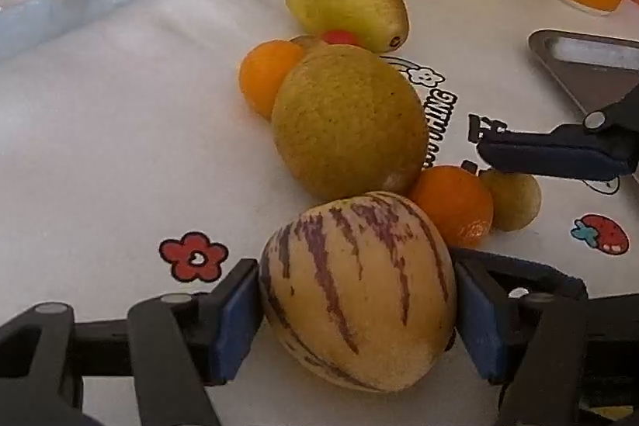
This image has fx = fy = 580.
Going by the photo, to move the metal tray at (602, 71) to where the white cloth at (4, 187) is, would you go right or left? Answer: left
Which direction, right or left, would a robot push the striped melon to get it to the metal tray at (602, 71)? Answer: right
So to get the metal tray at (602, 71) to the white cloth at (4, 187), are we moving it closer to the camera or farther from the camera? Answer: closer
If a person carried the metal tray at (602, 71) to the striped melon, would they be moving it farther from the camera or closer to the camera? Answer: closer
